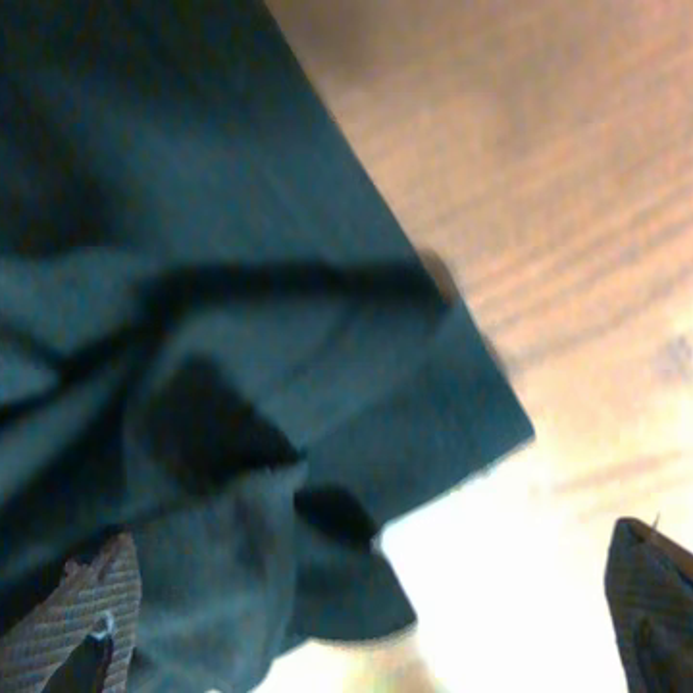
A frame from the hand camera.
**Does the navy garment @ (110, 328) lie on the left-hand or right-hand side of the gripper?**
left

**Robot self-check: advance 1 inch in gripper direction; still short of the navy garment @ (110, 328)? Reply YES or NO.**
YES

